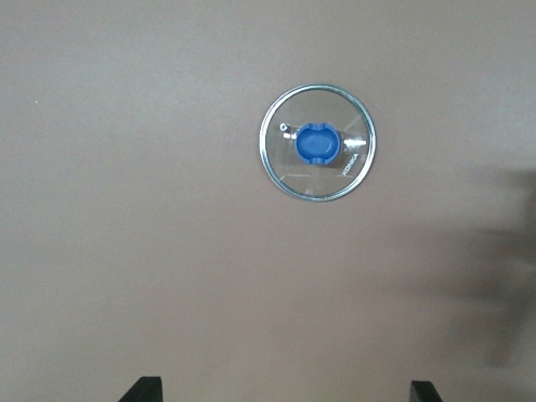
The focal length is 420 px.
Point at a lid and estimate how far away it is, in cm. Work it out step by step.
Position in the image: (317, 130)
Opposite edges: (317, 85), (317, 201)
Apparent size = 201 - 85 = 116 px
Actual size: about 17.0 cm
Depth = focal length * actual size / apparent size = 420 * 17.0 / 116 = 61.6 cm
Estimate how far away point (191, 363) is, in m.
0.720
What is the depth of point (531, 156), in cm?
62.8
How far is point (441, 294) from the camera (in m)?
0.681
